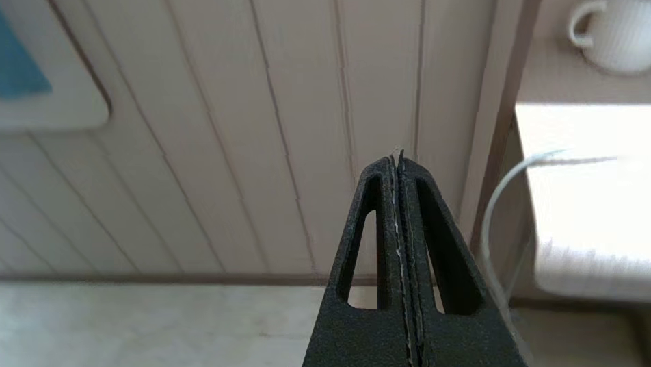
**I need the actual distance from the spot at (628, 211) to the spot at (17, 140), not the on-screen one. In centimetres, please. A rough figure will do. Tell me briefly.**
roughly 100 centimeters

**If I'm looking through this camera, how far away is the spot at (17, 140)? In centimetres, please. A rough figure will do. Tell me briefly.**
Roughly 88 centimeters from the viewpoint.

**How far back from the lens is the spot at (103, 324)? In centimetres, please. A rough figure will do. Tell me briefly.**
117 centimeters or so.

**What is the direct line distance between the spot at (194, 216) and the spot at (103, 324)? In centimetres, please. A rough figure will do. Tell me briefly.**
Around 43 centimeters.

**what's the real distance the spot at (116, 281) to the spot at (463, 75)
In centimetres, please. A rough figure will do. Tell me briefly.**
105 centimeters

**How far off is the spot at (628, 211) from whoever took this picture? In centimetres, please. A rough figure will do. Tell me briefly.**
39 centimeters.

